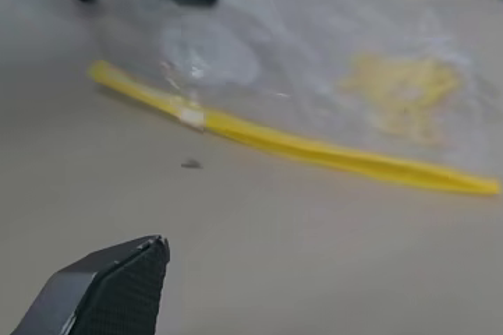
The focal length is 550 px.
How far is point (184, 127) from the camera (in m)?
0.280
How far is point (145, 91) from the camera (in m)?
0.282
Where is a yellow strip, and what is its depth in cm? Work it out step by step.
Position in the image: (406, 172)
Edges: (92, 78), (481, 195)
Size in pixels = √((481 − 92)² + (195 − 78)²) = 406 px
Physical size ≈ 21.7 cm
Distance = focal length × physical size / size in pixels = 550 × 21.7 / 406 = 29.4 cm
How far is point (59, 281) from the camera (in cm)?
7.4
